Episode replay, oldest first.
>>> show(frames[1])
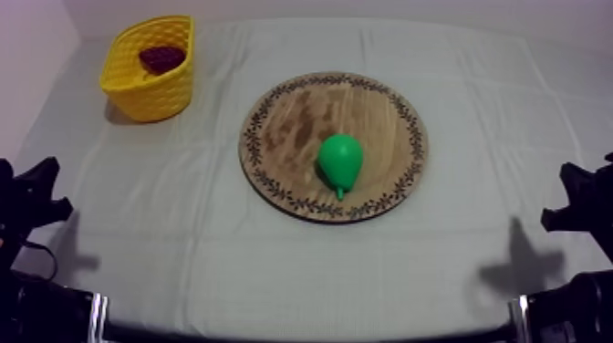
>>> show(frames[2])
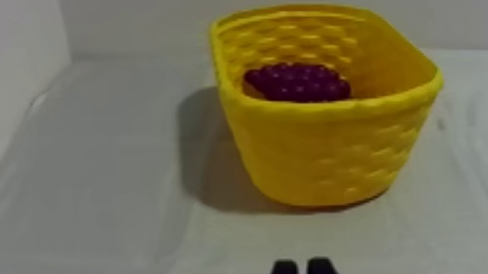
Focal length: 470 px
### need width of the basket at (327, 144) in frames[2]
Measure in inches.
7.0

